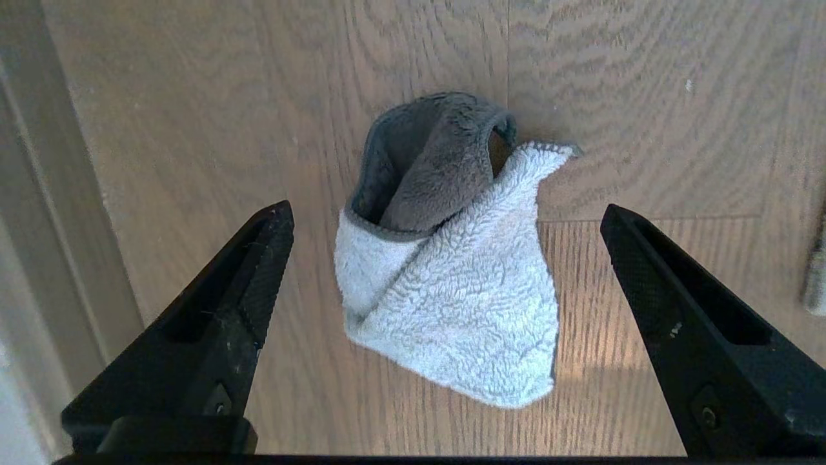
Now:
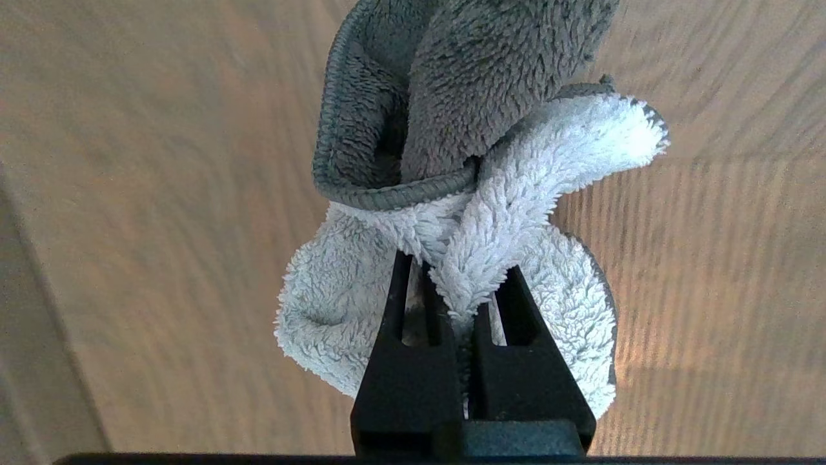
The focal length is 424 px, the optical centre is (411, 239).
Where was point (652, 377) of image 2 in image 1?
[602, 374]
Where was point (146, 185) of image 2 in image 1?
[220, 227]
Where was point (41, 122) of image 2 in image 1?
[144, 180]
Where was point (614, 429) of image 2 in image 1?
[574, 414]
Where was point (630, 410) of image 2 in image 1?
[586, 399]
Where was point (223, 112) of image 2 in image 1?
[283, 177]
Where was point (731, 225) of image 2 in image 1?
hidden
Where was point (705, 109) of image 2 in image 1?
[634, 184]
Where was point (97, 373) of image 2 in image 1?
hidden
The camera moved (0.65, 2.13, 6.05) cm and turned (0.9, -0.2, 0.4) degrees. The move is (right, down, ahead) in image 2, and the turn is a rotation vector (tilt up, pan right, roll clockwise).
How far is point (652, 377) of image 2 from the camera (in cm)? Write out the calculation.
Match in image 1: (602, 374)
Lens distortion: small
Without the rotation = (602, 374) rotated by (-0.9, 0.2, -0.4) degrees = (606, 380)
Parallax in x = 606 - 652 = -46 px
Pixels from centre = 606 - 411 = 195 px
Depth = (focal length * move right - pixels from centre * move ahead) / parallax = (424 * 0.65 - 195 * 6.05) / (-46) = (275.6 - 1179.75) / (-46) = -904.15 / (-46) = 19.7 cm
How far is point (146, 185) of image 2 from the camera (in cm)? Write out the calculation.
Match in image 1: (220, 227)
Lens distortion: small
Without the rotation = (220, 227) rotated by (-0.9, 0.2, -0.4) degrees = (222, 235)
Parallax in x = 222 - 146 = 76 px
Pixels from centre = 222 - 411 = -189 px
Depth = (focal length * move right - pixels from centre * move ahead) / parallax = (424 * 0.65 - (-189) * 6.05) / 76 = (275.6 - (-1143.45)) / 76 = 1419.05 / 76 = 18.7 cm
